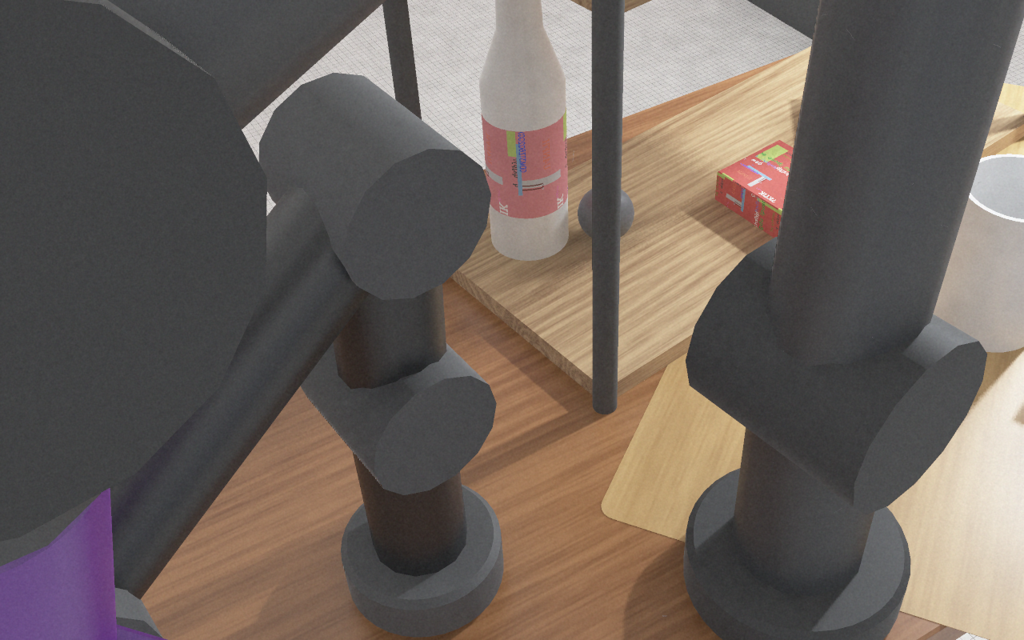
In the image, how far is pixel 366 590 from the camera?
62.2cm

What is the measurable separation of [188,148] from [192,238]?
0.053ft

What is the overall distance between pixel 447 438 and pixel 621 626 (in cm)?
17.3

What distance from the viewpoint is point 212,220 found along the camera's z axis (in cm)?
18.1

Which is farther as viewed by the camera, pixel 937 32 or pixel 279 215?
pixel 279 215

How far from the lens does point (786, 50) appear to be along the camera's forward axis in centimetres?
276.5

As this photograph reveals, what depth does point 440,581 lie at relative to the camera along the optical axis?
0.621 meters

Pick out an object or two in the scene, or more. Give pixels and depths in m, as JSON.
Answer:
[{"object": "mug", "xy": [989, 259], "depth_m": 0.731}]

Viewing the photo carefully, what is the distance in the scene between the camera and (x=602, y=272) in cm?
66.9

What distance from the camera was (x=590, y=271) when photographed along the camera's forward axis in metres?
0.838

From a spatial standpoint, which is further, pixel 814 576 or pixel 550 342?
pixel 550 342

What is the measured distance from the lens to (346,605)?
65.4 centimetres

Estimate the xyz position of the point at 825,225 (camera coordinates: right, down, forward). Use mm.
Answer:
(126, -38, 452)

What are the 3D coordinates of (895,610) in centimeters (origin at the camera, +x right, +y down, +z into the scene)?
(20.5, 15.5, 60.2)

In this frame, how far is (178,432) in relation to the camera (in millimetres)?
436

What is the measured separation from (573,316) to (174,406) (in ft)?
2.019

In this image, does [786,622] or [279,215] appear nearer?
[279,215]

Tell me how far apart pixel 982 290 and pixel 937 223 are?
0.338 m
